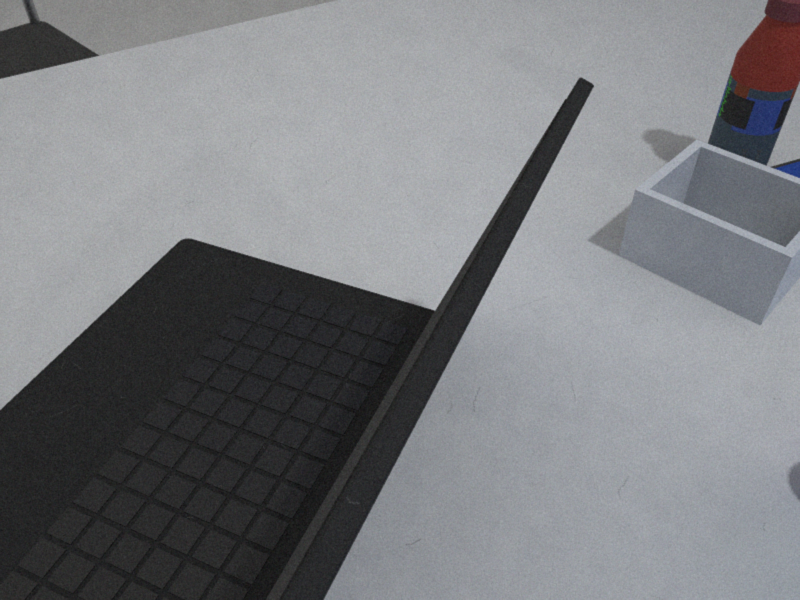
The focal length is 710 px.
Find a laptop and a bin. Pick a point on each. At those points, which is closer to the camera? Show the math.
Laptop: pixel (229, 422), depth ~ 41.2 cm
Bin: pixel (711, 242), depth ~ 47.4 cm
Compare the depths: 41.2 < 47.4
Answer: laptop
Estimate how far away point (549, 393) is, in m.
0.441
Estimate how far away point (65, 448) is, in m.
0.402
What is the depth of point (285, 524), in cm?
36.5
